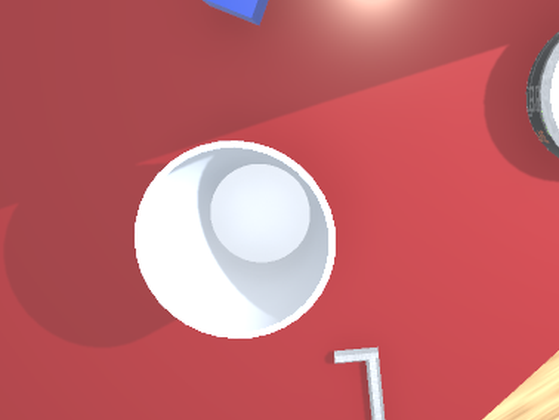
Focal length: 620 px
Along the camera's viewing axis, the hex key at [373, 388] is 0.369 meters out.
The camera is separated from the spot at pixel [311, 79] by 0.352 meters.
Going straight from the spot at pixel [363, 207] to the spot at pixel [382, 111] covers 0.056 meters.
The distance from the cup at [235, 238] to the hex key at [373, 388] is 0.122 meters.
The photo places the cup at [235, 238] at a depth of 0.367 meters.
Between the spot at pixel [160, 401] and the spot at pixel [417, 224], the distance is 0.193 meters.
Measured from the camera, the spot at pixel [417, 224] is 0.358 meters away.
The camera is separated from the spot at pixel [237, 240] by 0.367 meters.
